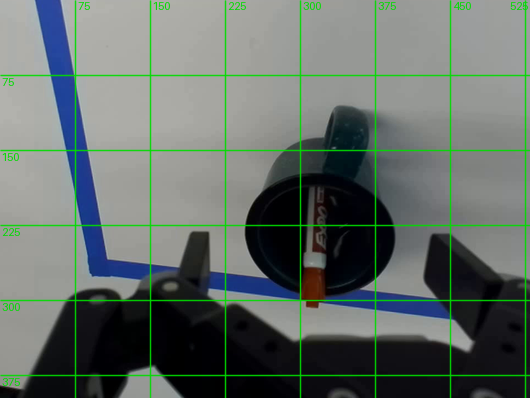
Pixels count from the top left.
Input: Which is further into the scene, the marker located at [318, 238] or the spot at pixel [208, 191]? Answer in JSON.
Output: {"answer": "spot at pixel [208, 191]"}
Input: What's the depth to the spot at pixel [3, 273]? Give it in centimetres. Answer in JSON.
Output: {"answer_cm": 48.2}
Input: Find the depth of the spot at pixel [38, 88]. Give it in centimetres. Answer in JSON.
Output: {"answer_cm": 36.2}
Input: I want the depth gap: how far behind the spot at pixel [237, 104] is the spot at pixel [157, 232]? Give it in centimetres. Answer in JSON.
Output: {"answer_cm": 7.5}
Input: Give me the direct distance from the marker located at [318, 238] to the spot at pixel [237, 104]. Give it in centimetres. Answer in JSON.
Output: {"answer_cm": 13.2}
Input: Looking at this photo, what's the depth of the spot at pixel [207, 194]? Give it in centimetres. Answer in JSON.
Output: {"answer_cm": 38.9}
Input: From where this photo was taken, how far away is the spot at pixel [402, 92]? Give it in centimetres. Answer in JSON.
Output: {"answer_cm": 32.2}
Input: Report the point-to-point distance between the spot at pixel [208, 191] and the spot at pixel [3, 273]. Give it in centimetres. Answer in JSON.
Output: {"answer_cm": 30.2}
